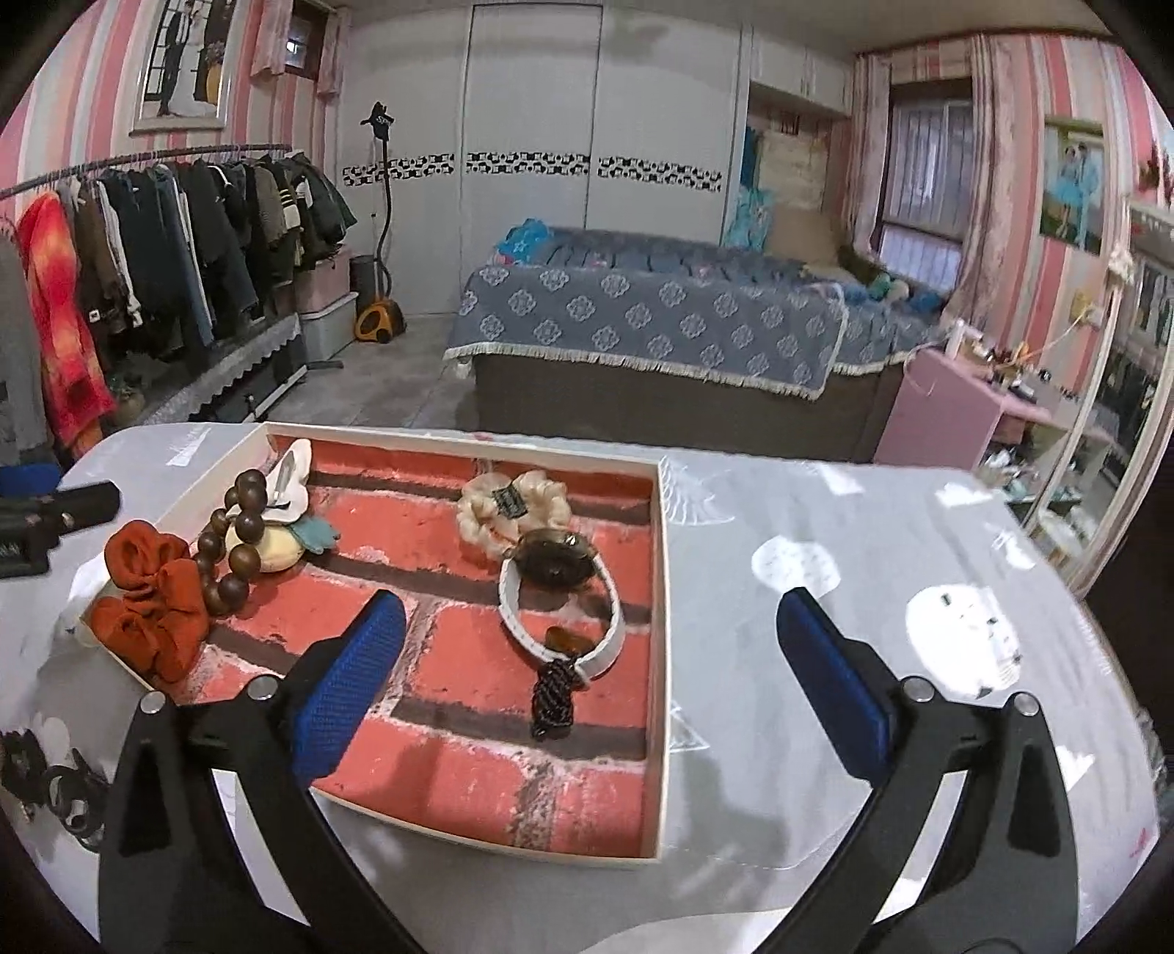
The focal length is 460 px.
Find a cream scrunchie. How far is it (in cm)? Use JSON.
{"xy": [483, 528], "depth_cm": 24.4}
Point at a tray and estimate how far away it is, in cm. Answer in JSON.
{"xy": [446, 759], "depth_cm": 15.7}
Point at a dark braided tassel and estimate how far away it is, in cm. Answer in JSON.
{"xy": [552, 710], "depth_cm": 16.3}
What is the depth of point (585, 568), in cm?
22.7
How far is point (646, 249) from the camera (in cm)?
281.2
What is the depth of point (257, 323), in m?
1.74
